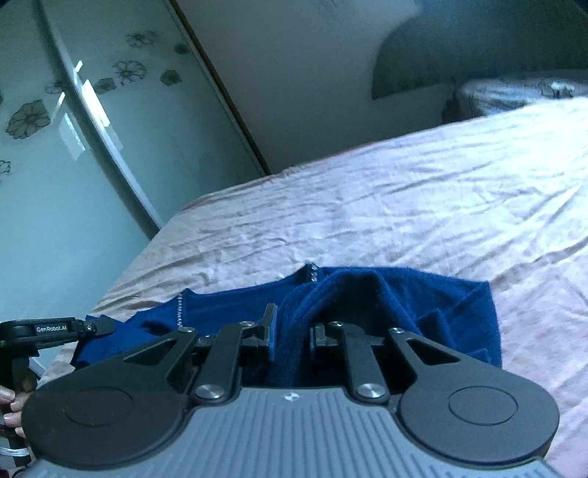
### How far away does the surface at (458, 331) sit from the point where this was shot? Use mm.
Maybe 142 mm.

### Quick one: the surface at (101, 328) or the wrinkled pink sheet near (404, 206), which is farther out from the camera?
It's the wrinkled pink sheet near (404, 206).

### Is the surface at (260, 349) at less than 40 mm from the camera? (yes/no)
no

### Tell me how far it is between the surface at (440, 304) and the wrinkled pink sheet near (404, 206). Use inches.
Somewhere around 6.2 in.

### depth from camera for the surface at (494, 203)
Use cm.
Its depth is about 22.3 cm.

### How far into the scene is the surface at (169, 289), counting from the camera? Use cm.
Roughly 38.5 cm from the viewpoint.

